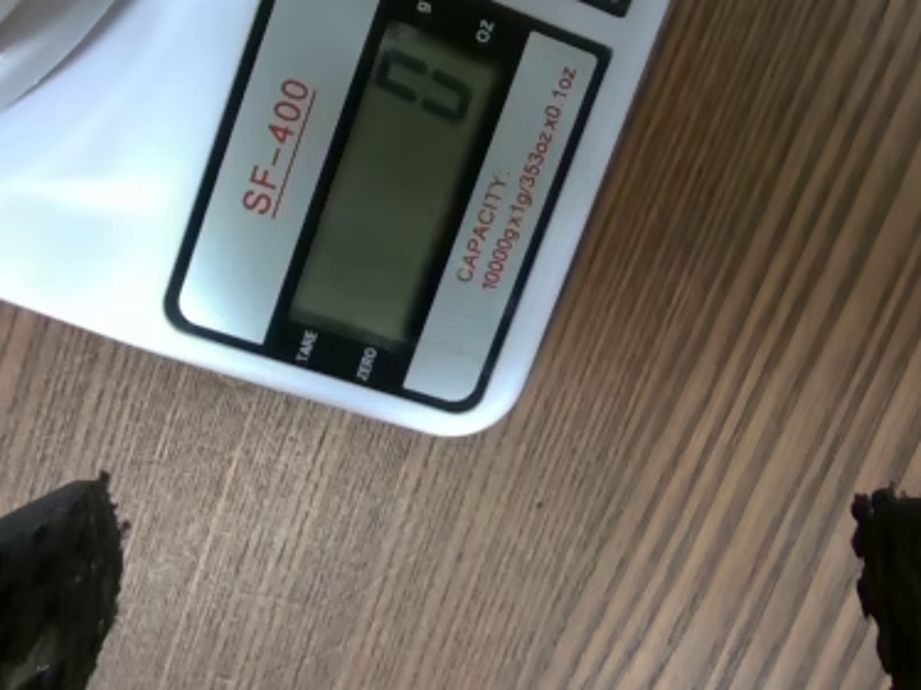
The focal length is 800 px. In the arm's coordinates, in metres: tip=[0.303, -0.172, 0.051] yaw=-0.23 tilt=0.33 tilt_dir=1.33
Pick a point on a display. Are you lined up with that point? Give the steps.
Display: pixel (390, 210)
Spot straight below the gripper: (504, 407)
Offset right in the picture ~ -0.019 m
Offset up in the picture ~ 0.034 m
Picture right, in the arm's axes = (cos(yaw), sin(yaw)) = (cos(-0.23), sin(-0.23)) = (0.974, -0.228)
Picture up, in the arm's axes = (-sin(yaw), cos(yaw)) = (0.228, 0.974)
Move = offset right * picture right + offset up * picture up = -0.019 * (0.974, -0.228) + 0.034 * (0.228, 0.974) = (-0.011, 0.037) m
Goal = tip + move = (0.303, -0.172) + (-0.011, 0.037) = (0.292, -0.135) m
Distance to move = sqrt((-0.011)**2 + 0.037**2) = 0.039 m
Lined up (within 0.02 m)? 0.039 >= 0.02, so no
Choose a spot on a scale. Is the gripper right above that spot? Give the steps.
Scale: pixel (279, 193)
Spot straight below the gripper: (504, 407)
Offset right in the picture ~ -0.038 m
Offset up in the picture ~ 0.037 m
Picture right, in the arm's axes = (cos(yaw), sin(yaw)) = (cos(-0.23), sin(-0.23)) = (0.974, -0.228)
Picture up, in the arm's axes = (-sin(yaw), cos(yaw)) = (0.228, 0.974)
Move = offset right * picture right + offset up * picture up = -0.038 * (0.974, -0.228) + 0.037 * (0.228, 0.974) = (-0.029, 0.045) m
Goal = tip + move = (0.303, -0.172) + (-0.029, 0.045) = (0.274, -0.127) m
Distance to move = sqrt((-0.029)**2 + 0.045**2) = 0.054 m
Lined up (within 0.02 m)? 0.054 >= 0.02, so no
